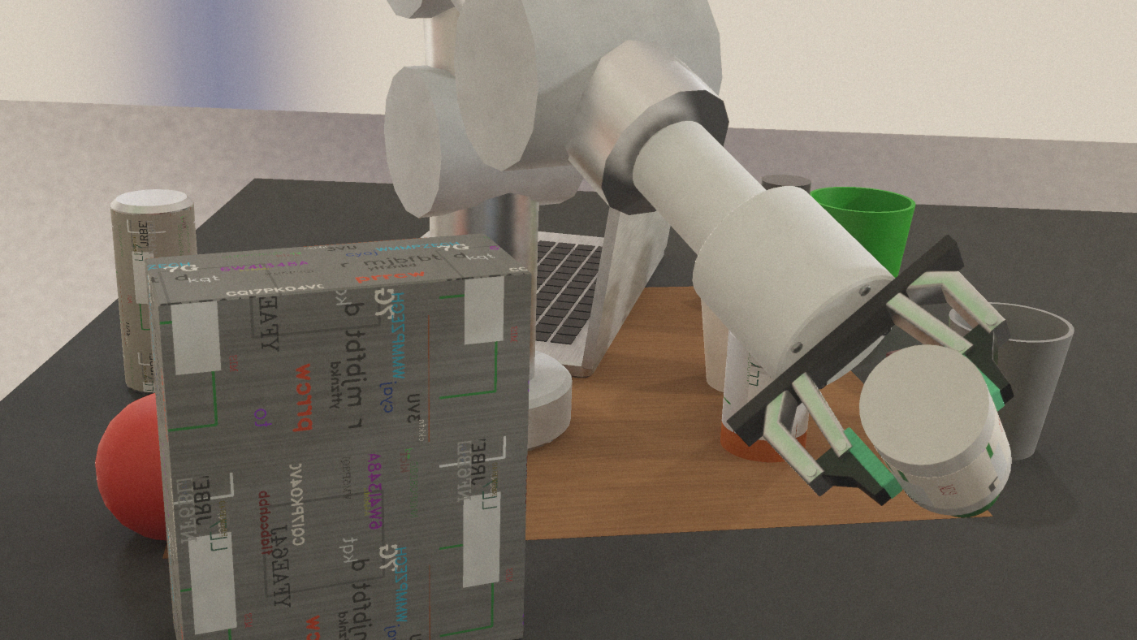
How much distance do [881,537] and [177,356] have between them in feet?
1.344

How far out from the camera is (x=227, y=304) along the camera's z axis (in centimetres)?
51.9

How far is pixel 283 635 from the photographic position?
0.576 m

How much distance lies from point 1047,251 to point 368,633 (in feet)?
3.072

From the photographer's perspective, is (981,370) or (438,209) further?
(438,209)

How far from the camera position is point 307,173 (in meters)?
4.340

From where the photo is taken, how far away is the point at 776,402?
508 mm

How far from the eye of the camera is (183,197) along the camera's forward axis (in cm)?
86.5

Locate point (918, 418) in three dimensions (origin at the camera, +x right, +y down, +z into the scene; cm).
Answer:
(12.0, 3.4, 44.4)

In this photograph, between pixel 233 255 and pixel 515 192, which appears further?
pixel 515 192

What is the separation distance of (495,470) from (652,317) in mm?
499

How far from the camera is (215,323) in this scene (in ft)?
1.704

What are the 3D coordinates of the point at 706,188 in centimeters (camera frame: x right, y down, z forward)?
(5.8, -5.5, 54.7)

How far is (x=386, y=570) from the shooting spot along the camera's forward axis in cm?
58.5

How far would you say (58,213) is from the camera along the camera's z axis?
3773mm

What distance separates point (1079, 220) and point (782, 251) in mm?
1036

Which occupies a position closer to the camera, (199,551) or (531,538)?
(199,551)

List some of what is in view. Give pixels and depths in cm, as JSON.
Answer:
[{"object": "box", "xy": [344, 439], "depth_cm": 55.7}]
